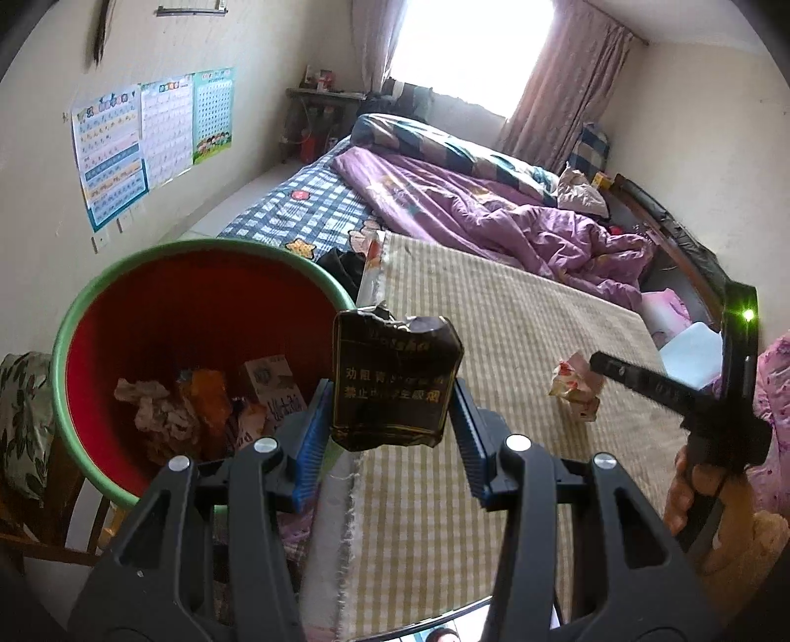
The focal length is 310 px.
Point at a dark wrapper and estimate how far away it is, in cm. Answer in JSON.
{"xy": [396, 371], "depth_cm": 10.9}
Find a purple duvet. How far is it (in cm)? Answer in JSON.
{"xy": [423, 201], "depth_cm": 120.0}
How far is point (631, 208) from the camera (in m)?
1.640
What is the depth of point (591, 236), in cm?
110.1
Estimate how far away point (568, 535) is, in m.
0.168
